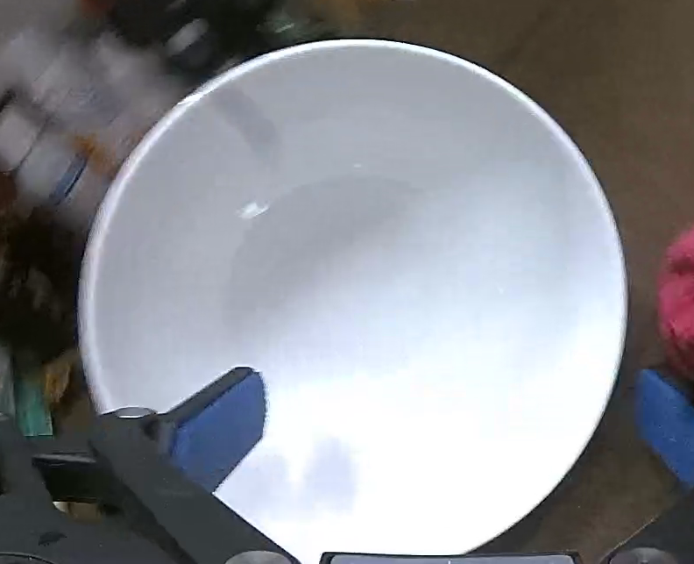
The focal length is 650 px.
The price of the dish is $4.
Which is the more distant of the spot at pixel (x=647, y=42) and the spot at pixel (x=178, y=54)? Answer: The spot at pixel (x=178, y=54).
What depth would a depth sensor at the camera report for the bowl located at (x=350, y=257)? Answer: 17.0 cm.
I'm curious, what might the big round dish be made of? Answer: It looks like glazed ceramic, though it could be a glossy plastic.
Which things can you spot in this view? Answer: I can see a white bowl, a dark gripper with blue finger pads, a pinkish-red object at the right edge, and blurry clutter on the left.
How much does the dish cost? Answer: The dish costs $4.
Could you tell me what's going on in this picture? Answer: A gripper with blue-tipped fingers is positioned over a plain white bowl, which is lit brightly on one side and shaded on the other. A fuzzy-looking pink object peeks in at the right edge, and a blurry jumble of items sits in the background on the left. The surface behind it all is brownish.
